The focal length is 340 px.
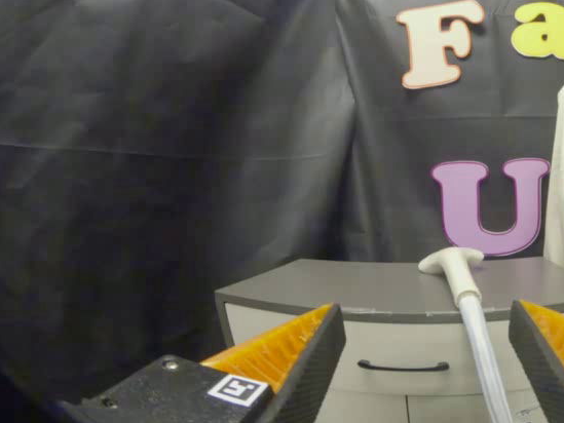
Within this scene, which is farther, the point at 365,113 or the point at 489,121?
the point at 365,113

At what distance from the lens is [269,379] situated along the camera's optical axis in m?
0.107

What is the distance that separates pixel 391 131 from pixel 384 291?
57.4cm

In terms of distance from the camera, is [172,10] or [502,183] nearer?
[172,10]

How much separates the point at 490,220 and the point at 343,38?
755mm

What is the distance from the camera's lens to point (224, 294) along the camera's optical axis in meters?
0.453

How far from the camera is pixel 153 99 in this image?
0.521 meters

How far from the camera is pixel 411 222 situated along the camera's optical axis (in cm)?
86.0

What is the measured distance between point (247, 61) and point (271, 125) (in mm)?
173

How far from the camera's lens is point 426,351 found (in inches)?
13.43

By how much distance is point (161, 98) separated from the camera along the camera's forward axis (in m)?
0.533

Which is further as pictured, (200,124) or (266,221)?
(266,221)

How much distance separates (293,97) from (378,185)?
13.69 inches

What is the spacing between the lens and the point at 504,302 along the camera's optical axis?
12.51 inches

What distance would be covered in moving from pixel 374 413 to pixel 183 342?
0.378 metres

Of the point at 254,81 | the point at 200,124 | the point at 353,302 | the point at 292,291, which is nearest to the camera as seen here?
the point at 353,302

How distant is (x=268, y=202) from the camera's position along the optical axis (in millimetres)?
716

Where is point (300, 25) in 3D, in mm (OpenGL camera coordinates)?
(2, 558, -784)

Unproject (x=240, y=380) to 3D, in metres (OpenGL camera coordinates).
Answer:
(-0.020, -0.061, -0.097)

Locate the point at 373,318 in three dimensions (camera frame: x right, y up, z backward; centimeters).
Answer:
(9.4, -14.4, -36.5)

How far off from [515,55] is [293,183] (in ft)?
2.378

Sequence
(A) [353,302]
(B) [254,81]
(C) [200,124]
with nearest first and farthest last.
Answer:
(A) [353,302] < (C) [200,124] < (B) [254,81]

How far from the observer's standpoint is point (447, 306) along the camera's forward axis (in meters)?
0.346
